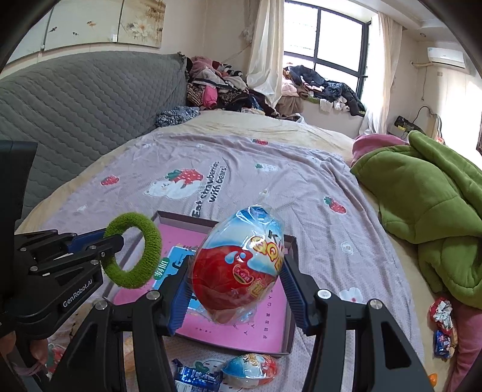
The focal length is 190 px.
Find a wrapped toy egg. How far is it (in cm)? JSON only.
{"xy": [241, 265], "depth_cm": 8.1}
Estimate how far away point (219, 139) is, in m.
0.76
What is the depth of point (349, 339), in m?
0.21
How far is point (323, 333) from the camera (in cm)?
5.0
